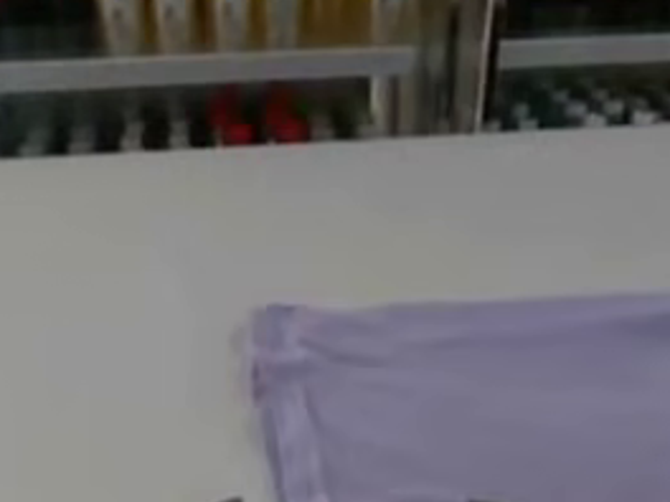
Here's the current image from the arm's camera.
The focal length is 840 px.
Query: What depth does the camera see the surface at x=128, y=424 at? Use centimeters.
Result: Depth: 38.9 cm.
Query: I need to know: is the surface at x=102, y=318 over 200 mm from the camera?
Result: Yep.
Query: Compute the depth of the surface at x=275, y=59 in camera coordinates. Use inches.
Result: Looks like 45.7 in.
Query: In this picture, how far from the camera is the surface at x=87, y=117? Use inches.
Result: Approximately 53.0 in.
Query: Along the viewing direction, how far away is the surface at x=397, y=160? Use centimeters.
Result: That's 66.5 cm.
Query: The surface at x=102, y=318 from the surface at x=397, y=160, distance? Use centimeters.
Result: Around 28.9 cm.
